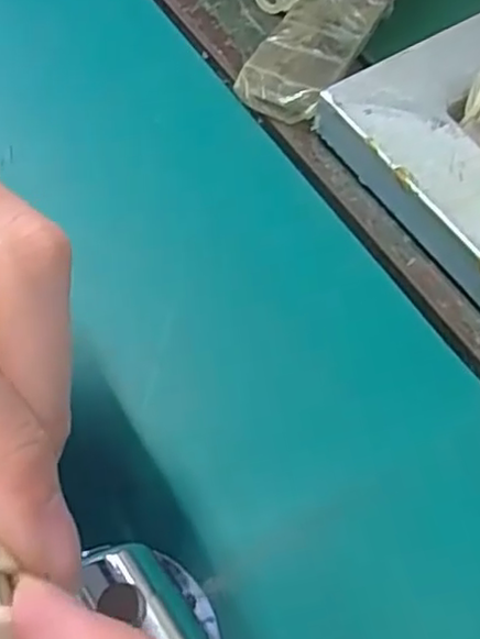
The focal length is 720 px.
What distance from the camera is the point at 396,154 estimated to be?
0.784 ft

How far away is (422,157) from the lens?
23.8 centimetres

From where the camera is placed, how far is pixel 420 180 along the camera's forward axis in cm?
23.4

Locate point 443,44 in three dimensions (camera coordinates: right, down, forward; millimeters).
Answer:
(73, -101, 260)

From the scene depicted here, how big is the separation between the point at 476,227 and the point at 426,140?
36 mm

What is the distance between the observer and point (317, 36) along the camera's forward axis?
11.04 inches

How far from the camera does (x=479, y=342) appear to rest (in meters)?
0.23

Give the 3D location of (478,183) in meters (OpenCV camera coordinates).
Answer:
(0.075, -0.045, 0.234)

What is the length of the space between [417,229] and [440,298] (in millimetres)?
24

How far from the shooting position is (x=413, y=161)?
9.32 inches

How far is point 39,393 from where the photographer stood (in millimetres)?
121

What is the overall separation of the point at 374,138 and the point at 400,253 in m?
0.04

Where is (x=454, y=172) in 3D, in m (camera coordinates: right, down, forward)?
(0.068, -0.048, 0.235)

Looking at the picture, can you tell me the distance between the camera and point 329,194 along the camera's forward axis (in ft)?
0.86

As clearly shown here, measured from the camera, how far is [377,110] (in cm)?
24.6
